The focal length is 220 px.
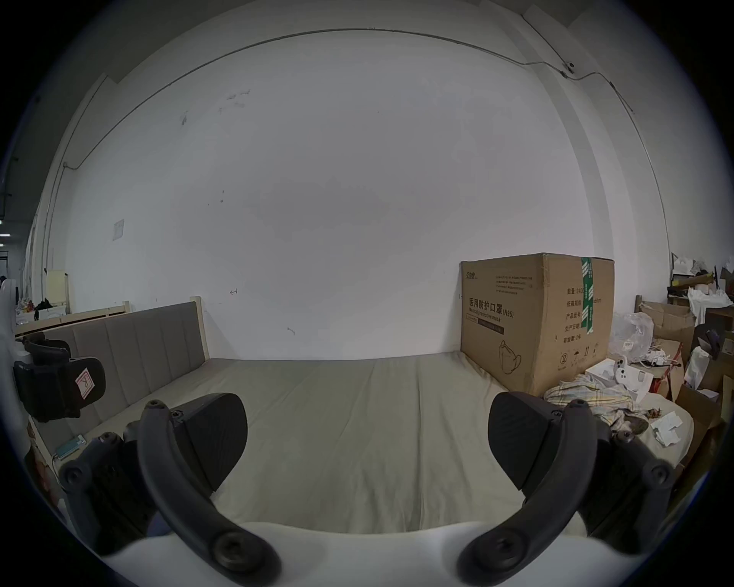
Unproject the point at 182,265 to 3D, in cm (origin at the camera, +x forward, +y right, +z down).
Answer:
(104.0, -116.2, -17.7)

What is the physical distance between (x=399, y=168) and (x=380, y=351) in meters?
0.99

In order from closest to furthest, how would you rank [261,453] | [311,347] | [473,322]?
[261,453], [473,322], [311,347]

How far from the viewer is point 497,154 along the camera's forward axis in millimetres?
1013

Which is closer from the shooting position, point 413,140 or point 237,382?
point 237,382

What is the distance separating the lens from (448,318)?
44.00 inches

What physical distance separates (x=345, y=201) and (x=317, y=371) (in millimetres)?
849

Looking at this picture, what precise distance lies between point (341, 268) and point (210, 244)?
81.0 cm

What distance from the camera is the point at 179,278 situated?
1045mm

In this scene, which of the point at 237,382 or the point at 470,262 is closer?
the point at 237,382

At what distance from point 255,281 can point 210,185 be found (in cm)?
71.7

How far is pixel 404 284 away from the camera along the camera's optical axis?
1094 millimetres

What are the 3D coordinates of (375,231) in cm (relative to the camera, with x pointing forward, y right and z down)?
(106.6, 4.3, -31.7)

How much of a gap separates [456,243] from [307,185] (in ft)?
2.80

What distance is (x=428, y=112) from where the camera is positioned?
99.3 centimetres

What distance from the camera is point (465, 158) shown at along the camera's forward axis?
102.3 cm

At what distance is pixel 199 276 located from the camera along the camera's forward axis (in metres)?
1.05

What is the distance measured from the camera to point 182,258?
1.04 meters

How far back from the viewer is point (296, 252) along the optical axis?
1.06 metres

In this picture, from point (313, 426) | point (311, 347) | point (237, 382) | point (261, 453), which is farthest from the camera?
point (311, 347)

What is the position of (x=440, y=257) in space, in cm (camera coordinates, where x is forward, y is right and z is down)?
(108.6, 38.3, -19.3)

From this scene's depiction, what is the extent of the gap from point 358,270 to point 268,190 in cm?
66.8

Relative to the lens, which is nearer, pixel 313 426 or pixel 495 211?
pixel 313 426
